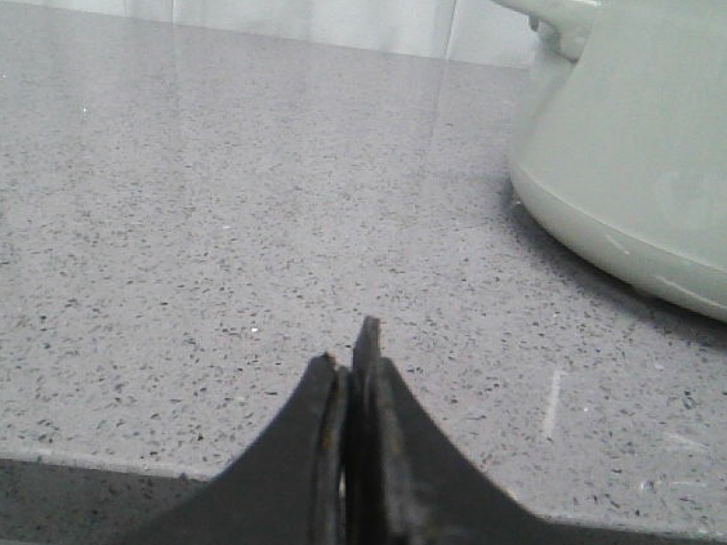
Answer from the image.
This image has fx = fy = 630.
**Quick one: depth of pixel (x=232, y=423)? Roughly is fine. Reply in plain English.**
Maybe 20 cm.

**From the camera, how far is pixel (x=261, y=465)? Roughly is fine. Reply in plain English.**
That's 8 cm.

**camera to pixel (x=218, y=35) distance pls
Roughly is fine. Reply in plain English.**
Somewhere near 73 cm.

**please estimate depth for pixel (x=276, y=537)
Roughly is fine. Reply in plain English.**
Close to 6 cm.

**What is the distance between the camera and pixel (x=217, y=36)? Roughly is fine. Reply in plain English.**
Estimated at 72 cm.

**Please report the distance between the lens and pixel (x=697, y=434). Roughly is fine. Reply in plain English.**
Around 22 cm.

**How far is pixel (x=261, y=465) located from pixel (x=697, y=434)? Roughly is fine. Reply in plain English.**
Roughly 19 cm in a straight line.

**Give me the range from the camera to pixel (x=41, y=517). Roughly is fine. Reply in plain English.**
Its depth is about 19 cm.

